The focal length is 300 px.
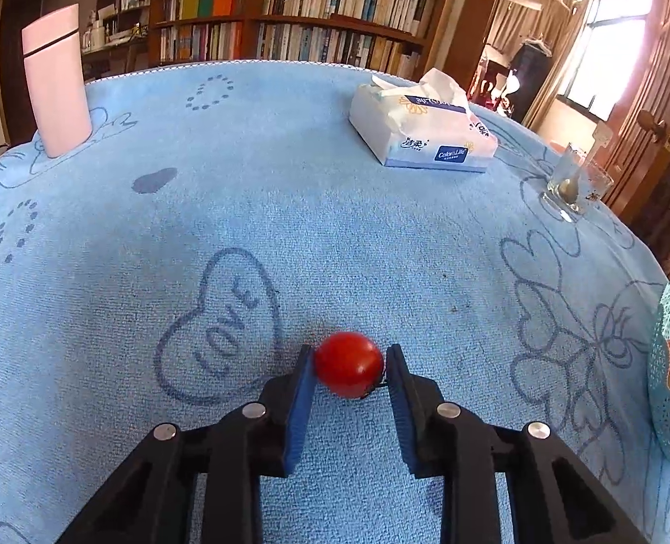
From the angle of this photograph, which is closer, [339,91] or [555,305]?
[555,305]

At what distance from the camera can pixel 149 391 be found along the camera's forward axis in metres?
0.101

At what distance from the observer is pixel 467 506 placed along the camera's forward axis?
42 mm

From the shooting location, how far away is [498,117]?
1.210ft

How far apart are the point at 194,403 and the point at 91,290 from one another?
84mm

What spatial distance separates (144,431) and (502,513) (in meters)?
0.158

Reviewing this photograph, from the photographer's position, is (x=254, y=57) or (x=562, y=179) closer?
(x=562, y=179)

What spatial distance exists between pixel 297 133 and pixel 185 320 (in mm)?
192

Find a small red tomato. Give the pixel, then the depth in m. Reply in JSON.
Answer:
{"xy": [349, 364], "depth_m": 0.108}

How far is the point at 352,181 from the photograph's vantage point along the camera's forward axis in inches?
8.34

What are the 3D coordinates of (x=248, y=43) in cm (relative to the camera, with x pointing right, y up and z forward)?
(-42.2, 106.8, 107.2)

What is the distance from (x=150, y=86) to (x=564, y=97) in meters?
4.521

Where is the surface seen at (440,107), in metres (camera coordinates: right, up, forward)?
(0.094, 0.149, 0.232)

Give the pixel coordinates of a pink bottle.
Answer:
[56,80]

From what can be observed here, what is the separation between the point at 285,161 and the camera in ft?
0.701

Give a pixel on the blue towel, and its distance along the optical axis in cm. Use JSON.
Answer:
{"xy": [305, 208], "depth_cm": 18.4}

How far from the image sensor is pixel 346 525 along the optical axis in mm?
83

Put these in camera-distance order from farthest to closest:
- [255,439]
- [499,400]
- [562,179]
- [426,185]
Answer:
[562,179]
[426,185]
[499,400]
[255,439]

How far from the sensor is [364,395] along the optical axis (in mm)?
115

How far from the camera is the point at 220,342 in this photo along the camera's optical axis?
12.4 cm

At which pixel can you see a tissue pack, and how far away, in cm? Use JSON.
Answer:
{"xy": [422, 124], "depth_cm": 21.7}
